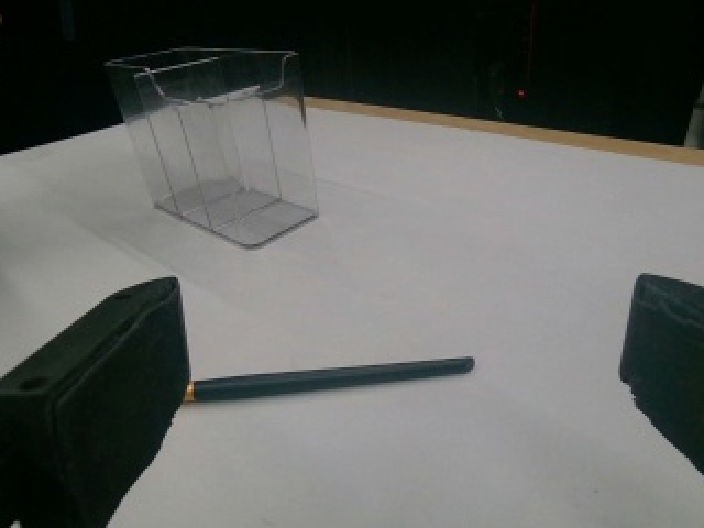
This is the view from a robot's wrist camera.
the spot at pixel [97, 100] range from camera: 40.4 in
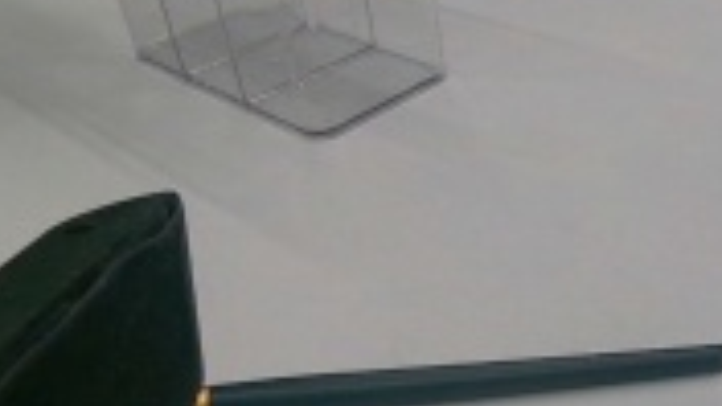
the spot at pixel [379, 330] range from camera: 8.3 in
